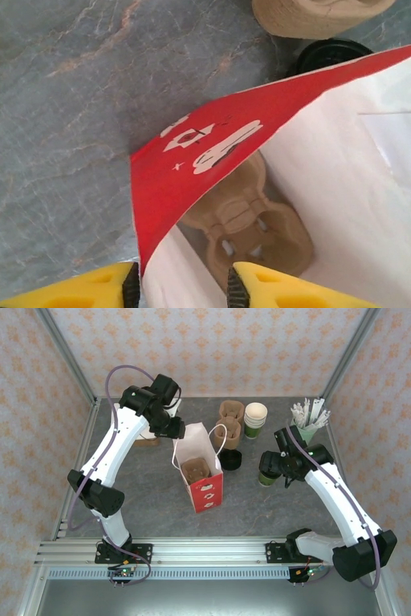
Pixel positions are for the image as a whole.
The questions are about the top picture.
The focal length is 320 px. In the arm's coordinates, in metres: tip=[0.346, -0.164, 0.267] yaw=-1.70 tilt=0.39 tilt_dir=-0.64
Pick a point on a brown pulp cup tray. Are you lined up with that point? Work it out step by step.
Brown pulp cup tray: at (247, 223)
Where the gripper would land: (139, 166)
Error right in the image ≈ 0.111 m
Error up in the image ≈ -0.062 m
Image right, in the arm's axes = (cos(yaw), sin(yaw)) = (cos(-1.70), sin(-1.70)) = (-0.129, -0.992)
Image up, in the arm's axes = (-sin(yaw), cos(yaw)) = (0.992, -0.129)
Move = error right * image right + error up * image up = 0.111 * (-0.129, -0.992) + (-0.062) * (0.992, -0.129) = (-0.076, -0.102) m
New position = tip + move = (0.346, -0.164) + (-0.076, -0.102) = (0.270, -0.266) m
Distance to move = sqrt((-0.076)^2 + (-0.102)^2) = 0.127 m
Lined up (within 0.02 m)? 0.127 >= 0.02, so no
